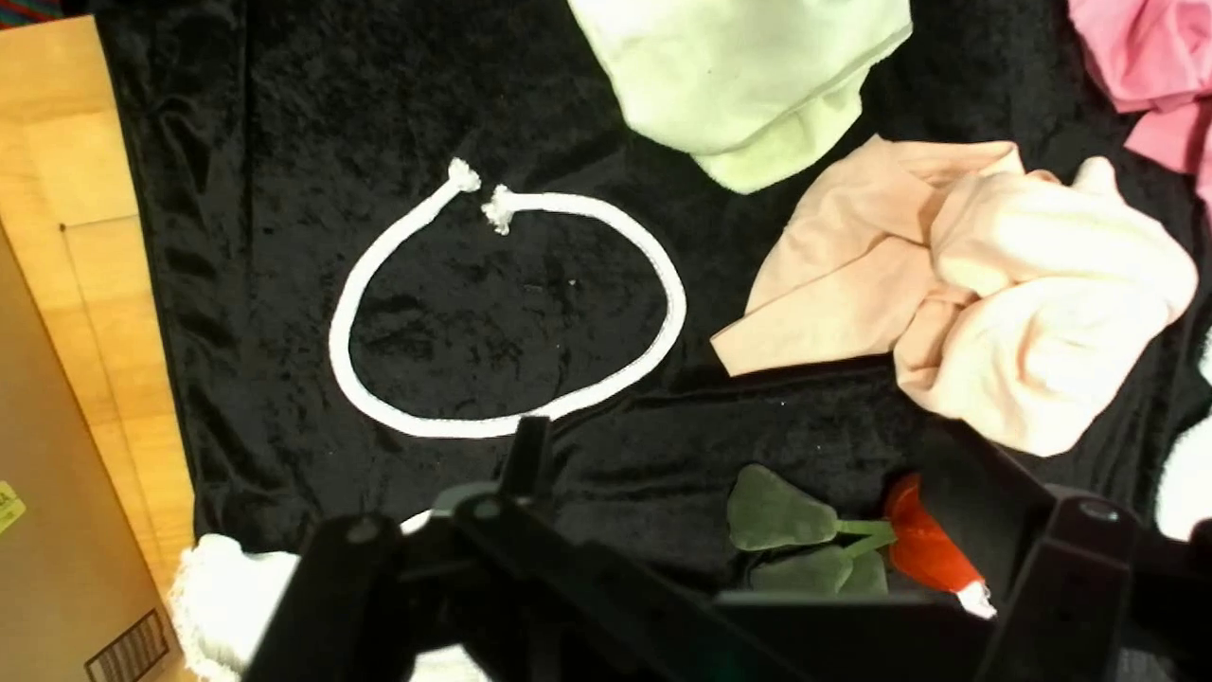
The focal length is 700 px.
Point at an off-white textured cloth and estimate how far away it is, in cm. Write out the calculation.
Position in the image: (978, 268)
Edge pixels: (928, 408), (998, 142)
Apparent span = √((998 − 928)² + (408 − 142)²) = 275 px
True span ≈ 19.4 cm
Distance from the camera = focal length × true span / apparent span = 700 × 19.4 / 275 = 49.4 cm
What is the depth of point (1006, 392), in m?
0.474
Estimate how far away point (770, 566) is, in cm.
54.4
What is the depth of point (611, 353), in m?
0.527
